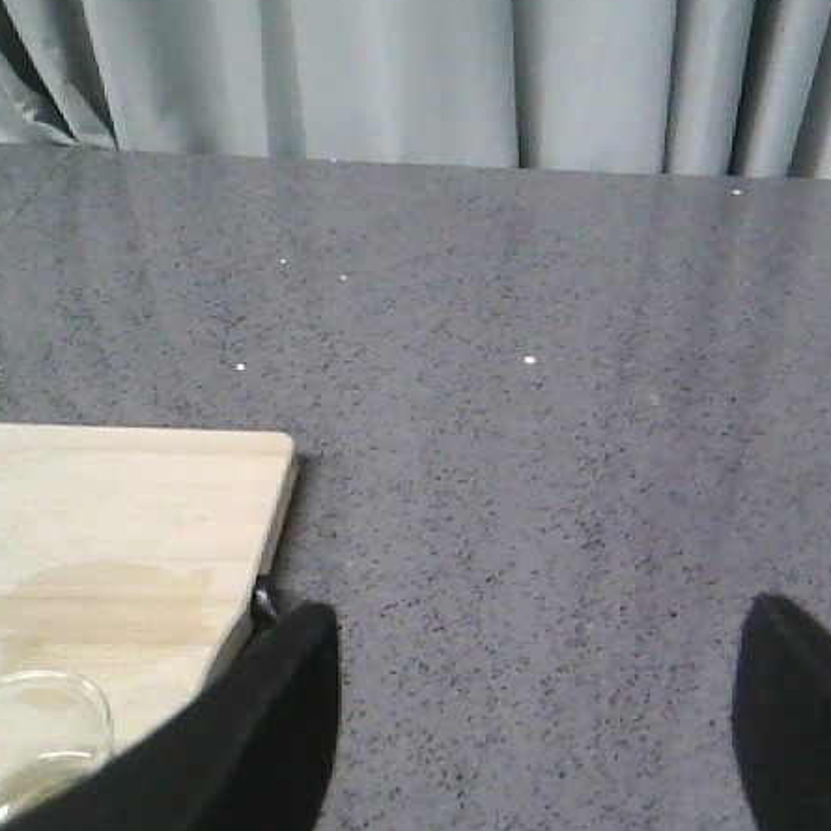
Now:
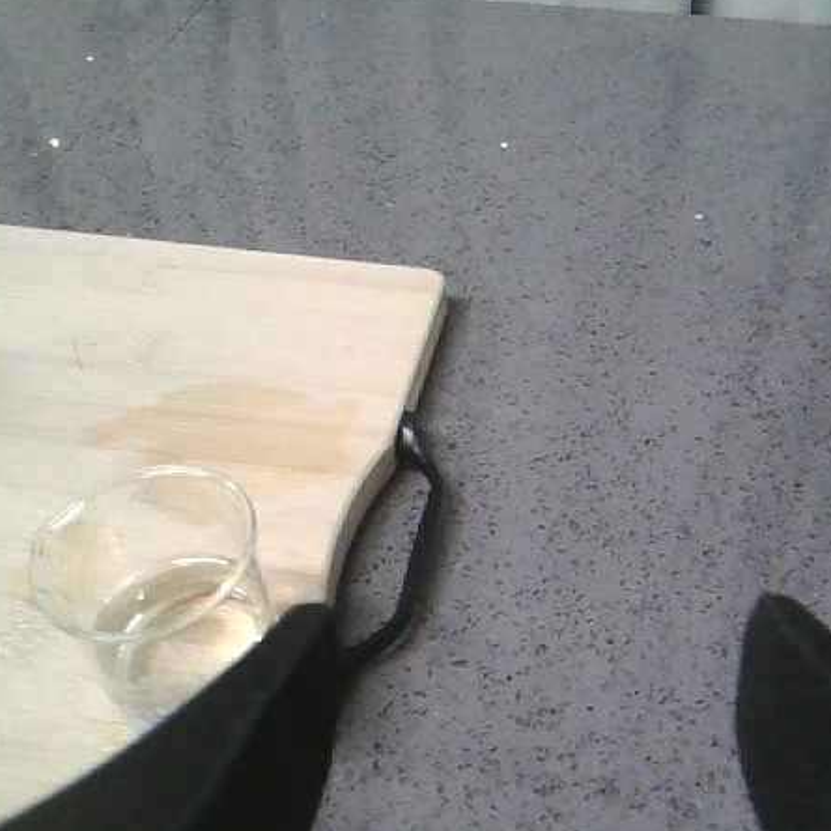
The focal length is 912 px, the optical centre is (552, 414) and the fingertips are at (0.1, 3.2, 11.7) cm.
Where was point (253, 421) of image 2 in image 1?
[110, 599]
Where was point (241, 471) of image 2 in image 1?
[100, 651]
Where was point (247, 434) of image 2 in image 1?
[105, 612]
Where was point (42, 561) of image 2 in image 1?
out of view
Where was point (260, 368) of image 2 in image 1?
[116, 546]
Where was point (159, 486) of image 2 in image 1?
[18, 689]
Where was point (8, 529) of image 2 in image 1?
out of view
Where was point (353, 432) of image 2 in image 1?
[209, 601]
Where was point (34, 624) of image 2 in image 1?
out of view
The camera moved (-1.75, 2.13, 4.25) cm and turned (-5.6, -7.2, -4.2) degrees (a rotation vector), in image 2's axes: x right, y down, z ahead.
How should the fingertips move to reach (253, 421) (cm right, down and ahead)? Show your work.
In image 1: (110, 599)
Lens distortion: small
Without the rotation = (110, 599) rotated by (5.6, 7.2, 4.2) degrees = (240, 474)
Shift in y = 474 - 421 = 53 px
Pixels from centre = 474 - 414 = 60 px
Depth = (focal length * move down - pixels from centre * move ahead) / shift = (912 * 2.13 - 60 * 4.25) / 53 = (1942.56 - 255) / 53 = 1687.56 / 53 = 31.8 cm
Right of the camera = (x - centre x) * depth / focal length = (253 - 552) * 31.8 / 912 = -10.4 cm
Down from the camera = (y - centre y) * depth / focal length = (421 - 414) * 31.8 / 912 = 0.2 cm
From the fingertips = (right, down, depth) - fingertips = (-10.4, 0.2, 31.8) - (0.1, 3.2, 11.7) = (-10.5, -3.0, 20.1) cm
Is that point where the fingertips would close? no
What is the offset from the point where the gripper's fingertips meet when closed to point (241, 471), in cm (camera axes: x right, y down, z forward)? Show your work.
In image 1: (100, 651)
Lens distortion: small
Without the rotation = (100, 651) rotated by (5.6, 7.2, 4.2) degrees = (230, 521)
Shift in y = 521 - 471 = 50 px
Pixels from centre = 521 - 414 = 107 px
Depth = (focal length * move down - pixels from centre * move ahead) / shift = (912 * 2.13 - 107 * 4.25) / 50 = (1942.56 - 454.75) / 50 = 1487.81 / 50 = 29.8 cm
Right of the camera = (x - centre x) * depth / focal length = (241 - 552) * 29.8 / 912 = -10.2 cm
Down from the camera = (y - centre y) * depth / focal length = (471 - 414) * 29.8 / 912 = 1.9 cm
From the fingertips = (right, down, depth) - fingertips = (-10.2, 1.9, 29.8) - (0.1, 3.2, 11.7) = (-10.3, -1.3, 18.1) cm
Is that point where the fingertips would close? no
